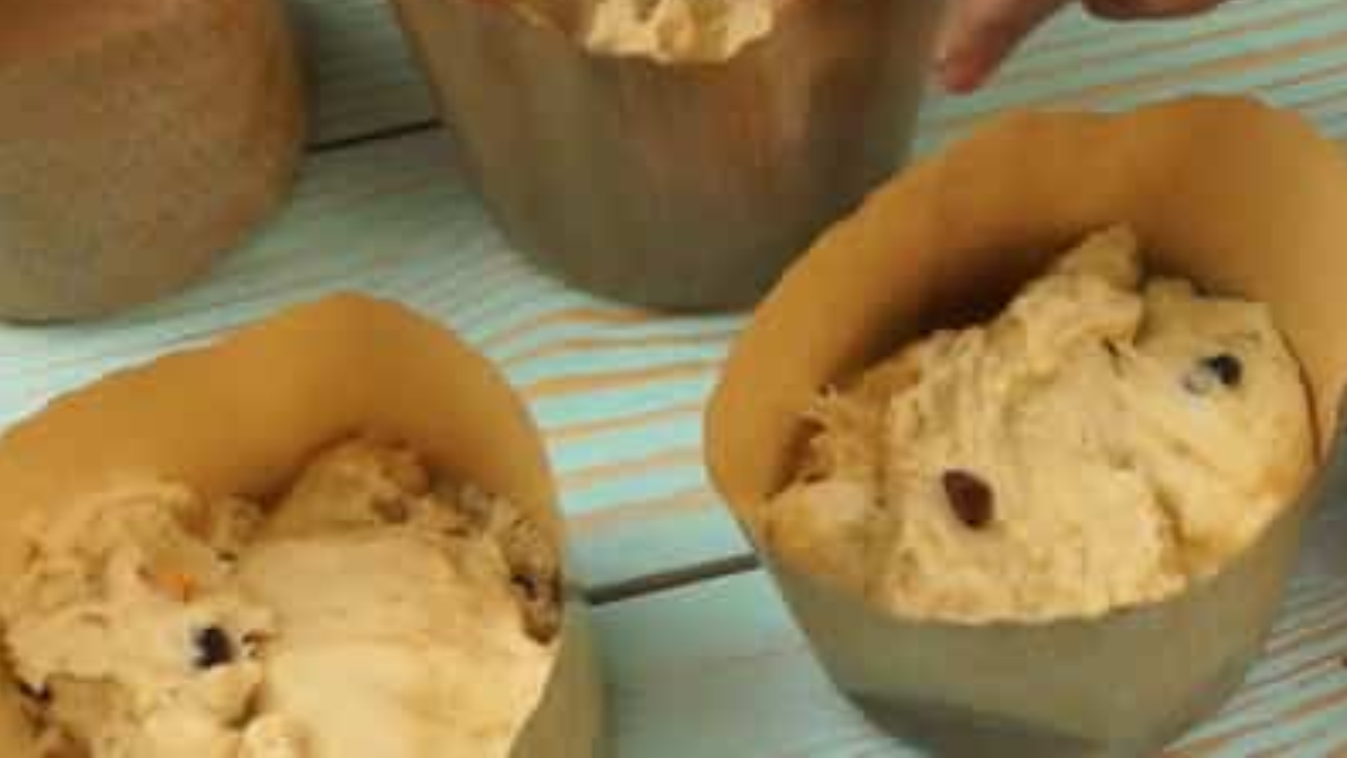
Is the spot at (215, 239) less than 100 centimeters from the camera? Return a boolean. true
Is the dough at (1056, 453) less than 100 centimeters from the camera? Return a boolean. true
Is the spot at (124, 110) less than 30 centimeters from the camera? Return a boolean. false
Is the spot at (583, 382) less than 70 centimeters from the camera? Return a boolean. true
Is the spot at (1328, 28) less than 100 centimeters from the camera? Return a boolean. true
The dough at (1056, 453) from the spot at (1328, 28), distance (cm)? About 11.0 centimeters apart.
